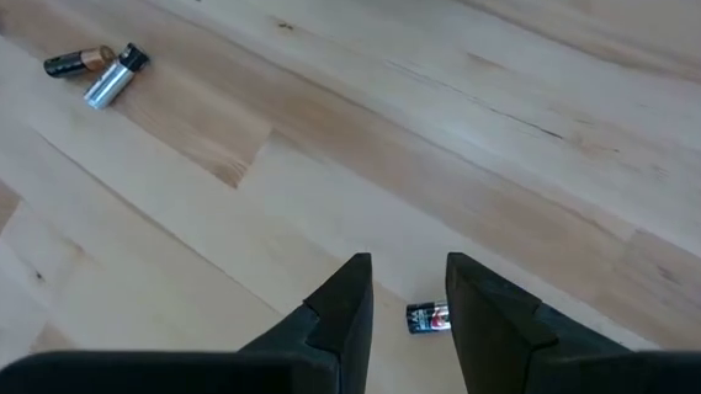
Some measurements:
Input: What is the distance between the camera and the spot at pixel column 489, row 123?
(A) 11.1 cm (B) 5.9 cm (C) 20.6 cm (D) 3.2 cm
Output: (C)
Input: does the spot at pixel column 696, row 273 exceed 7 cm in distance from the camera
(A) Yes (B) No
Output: (A)
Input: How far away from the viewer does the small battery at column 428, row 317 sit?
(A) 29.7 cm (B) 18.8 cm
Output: (B)
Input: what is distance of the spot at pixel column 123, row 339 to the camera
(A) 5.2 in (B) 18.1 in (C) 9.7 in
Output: (C)
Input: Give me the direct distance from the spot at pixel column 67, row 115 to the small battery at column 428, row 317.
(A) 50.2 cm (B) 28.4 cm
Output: (B)
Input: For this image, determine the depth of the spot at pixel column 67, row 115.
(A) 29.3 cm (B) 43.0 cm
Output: (A)
